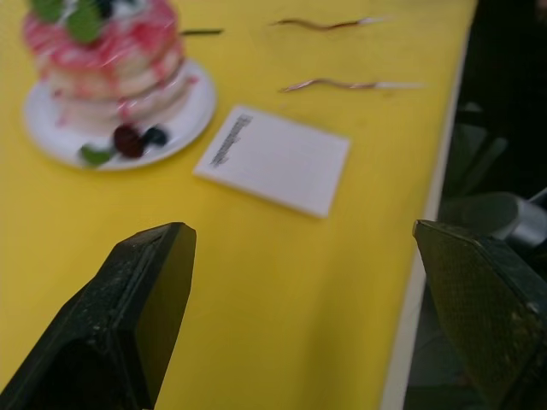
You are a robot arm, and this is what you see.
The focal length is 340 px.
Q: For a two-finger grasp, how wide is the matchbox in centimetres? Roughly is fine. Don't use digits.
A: nine centimetres
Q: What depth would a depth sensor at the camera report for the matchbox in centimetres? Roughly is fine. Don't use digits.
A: twenty-two centimetres
